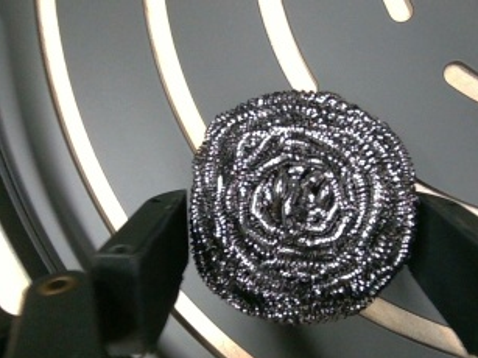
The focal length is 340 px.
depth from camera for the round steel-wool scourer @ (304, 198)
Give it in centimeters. 6.8
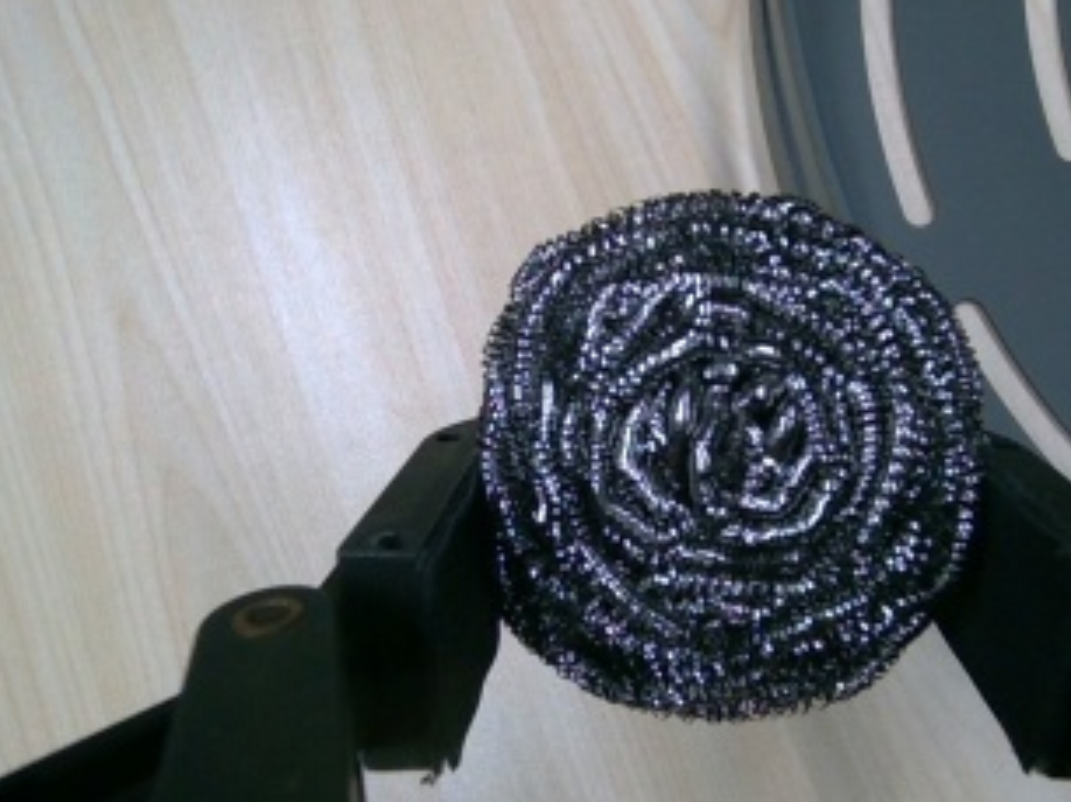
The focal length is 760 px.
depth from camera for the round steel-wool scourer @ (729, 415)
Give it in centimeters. 6.9
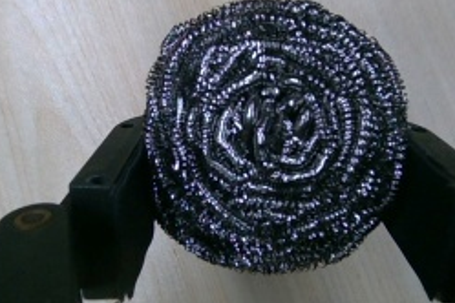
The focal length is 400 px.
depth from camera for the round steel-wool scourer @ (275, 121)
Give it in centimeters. 6.7
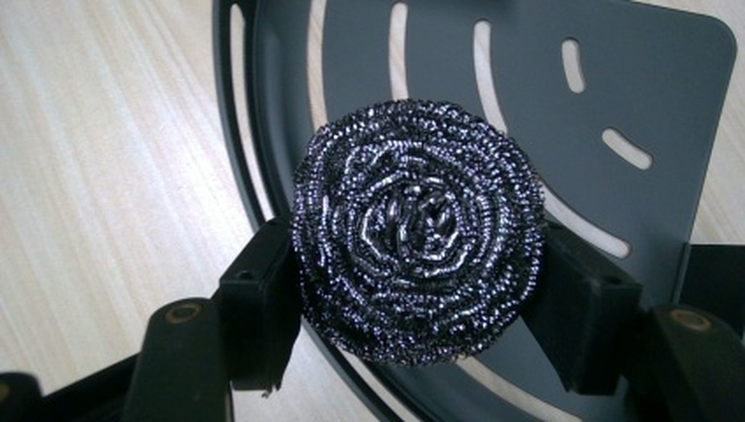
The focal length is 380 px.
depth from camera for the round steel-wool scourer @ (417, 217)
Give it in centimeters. 6.7
